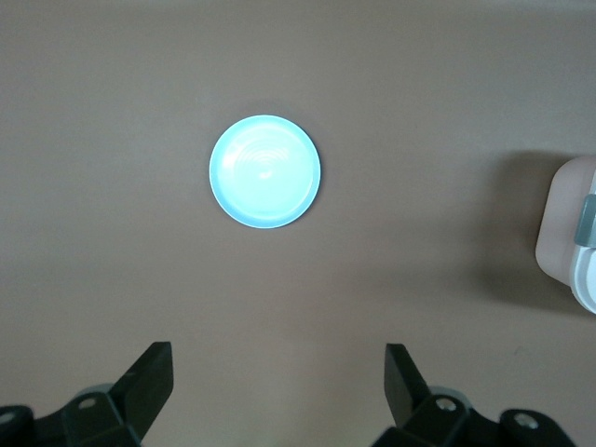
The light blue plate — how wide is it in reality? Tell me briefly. The light blue plate measures 18 centimeters across.
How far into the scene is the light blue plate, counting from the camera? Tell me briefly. Measured from the camera, the light blue plate is 61 centimeters away.
